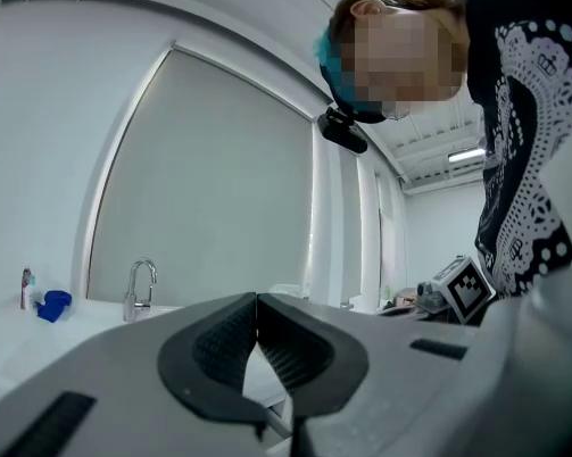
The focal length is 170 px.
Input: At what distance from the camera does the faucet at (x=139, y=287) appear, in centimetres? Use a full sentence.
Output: Seen from the camera, the faucet at (x=139, y=287) lies at a depth of 64.8 cm.
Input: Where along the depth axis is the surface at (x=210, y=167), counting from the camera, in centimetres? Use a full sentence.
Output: The surface at (x=210, y=167) appears at a camera distance of 95.4 cm.
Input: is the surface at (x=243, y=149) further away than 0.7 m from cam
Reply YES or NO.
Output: YES
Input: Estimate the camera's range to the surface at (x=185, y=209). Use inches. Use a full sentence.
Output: In camera coordinates, the surface at (x=185, y=209) has a depth of 33.1 in.
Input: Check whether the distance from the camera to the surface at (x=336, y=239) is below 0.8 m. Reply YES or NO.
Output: NO
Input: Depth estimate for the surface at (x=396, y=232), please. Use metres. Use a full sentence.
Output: Looking through the camera, the surface at (x=396, y=232) is about 2.971 m away.
